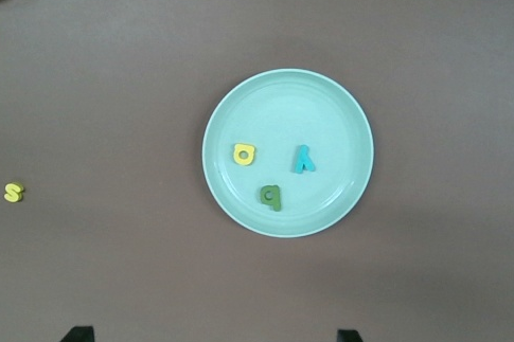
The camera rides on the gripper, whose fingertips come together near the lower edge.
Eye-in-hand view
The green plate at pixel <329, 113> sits 36 cm from the gripper's fingertips.
